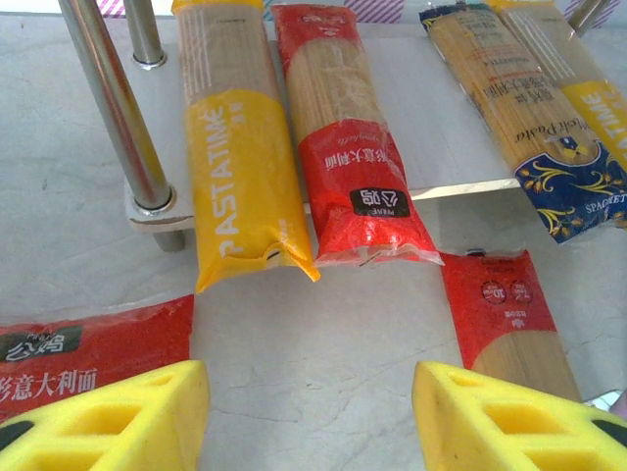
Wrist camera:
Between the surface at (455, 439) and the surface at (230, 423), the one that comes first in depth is the surface at (455, 439).
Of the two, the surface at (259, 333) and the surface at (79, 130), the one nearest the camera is the surface at (259, 333).
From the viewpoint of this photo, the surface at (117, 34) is 0.456 metres away.
